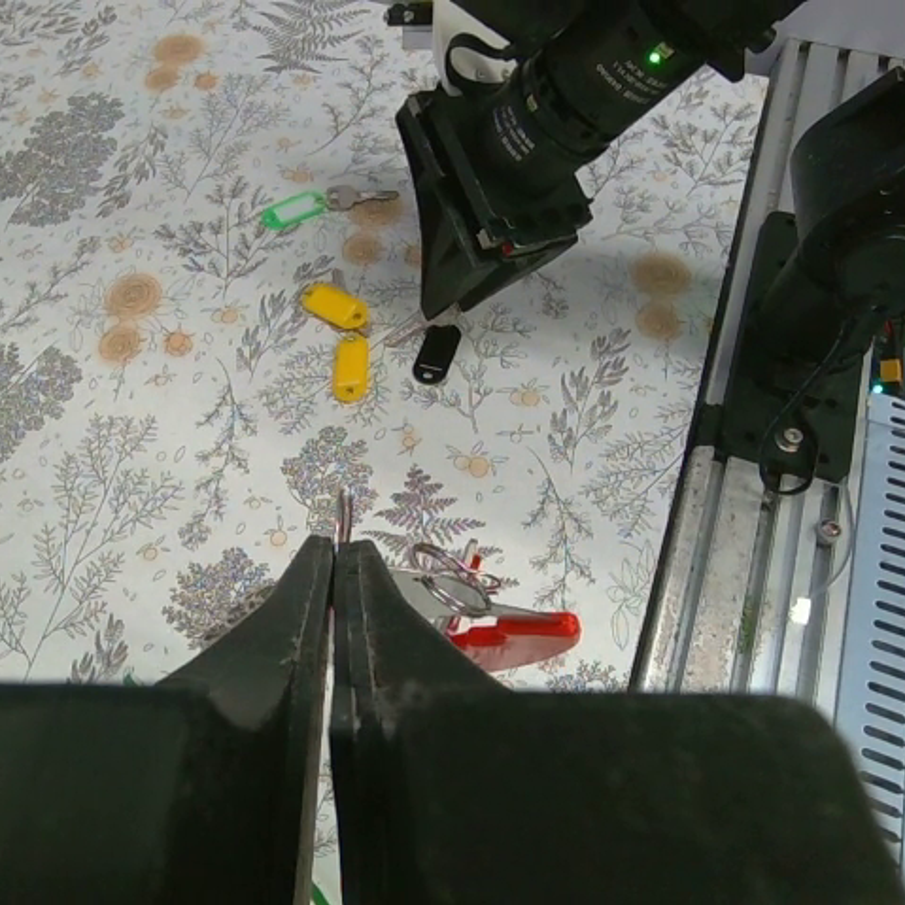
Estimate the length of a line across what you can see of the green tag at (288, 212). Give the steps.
True size ≈ 4.9 cm
Edge pixels: (263, 223), (324, 198)
Apparent size = √((324 - 263)² + (223 - 198)²) = 66 px
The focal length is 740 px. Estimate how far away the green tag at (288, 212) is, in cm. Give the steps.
Depth = focal length · true size / apparent size = 740 · 4.9 / 66 = 54.9 cm
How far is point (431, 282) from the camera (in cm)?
43.8
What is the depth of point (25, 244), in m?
0.53
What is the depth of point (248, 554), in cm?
40.8
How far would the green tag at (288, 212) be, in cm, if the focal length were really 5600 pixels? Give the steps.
Depth = focal length · true size / apparent size = 5600 · 4.9 / 66 = 415.8 cm
